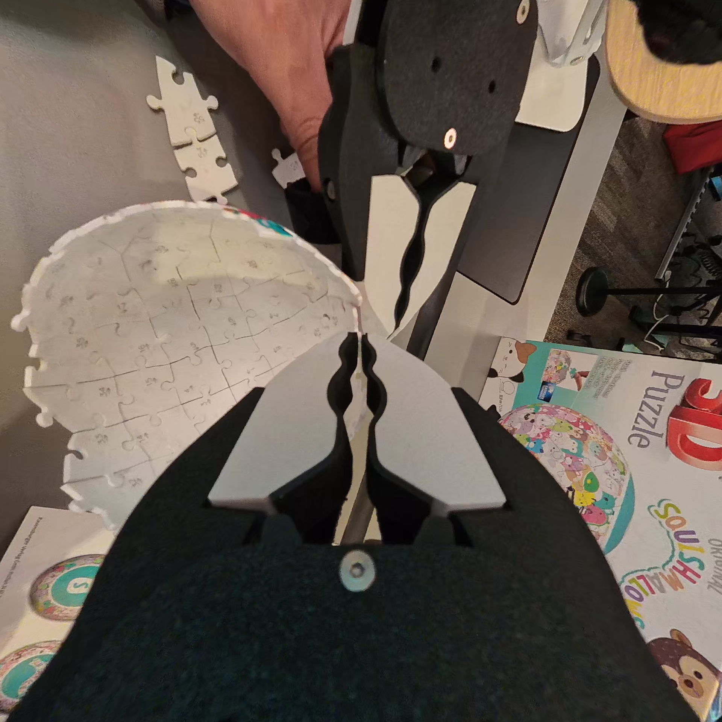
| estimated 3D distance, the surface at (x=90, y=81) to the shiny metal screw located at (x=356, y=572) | 9.2 inches |
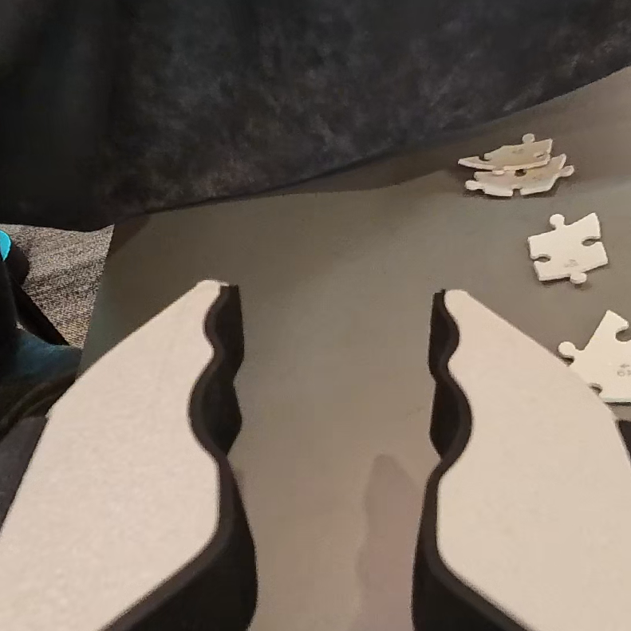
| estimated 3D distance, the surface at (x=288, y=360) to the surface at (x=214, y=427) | 6.1 inches |
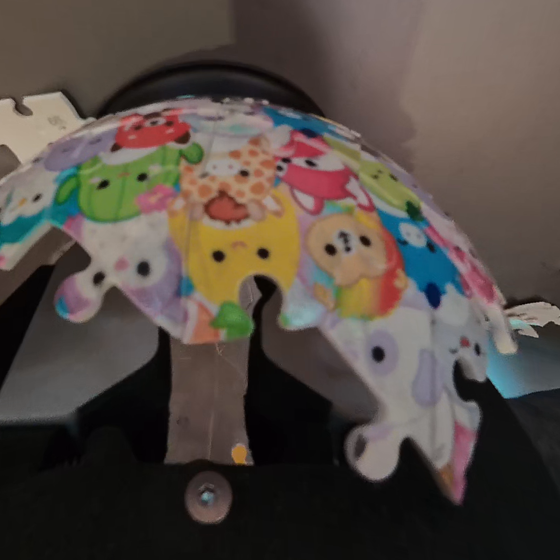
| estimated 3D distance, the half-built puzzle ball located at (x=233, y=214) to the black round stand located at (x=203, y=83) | 2.9 inches |
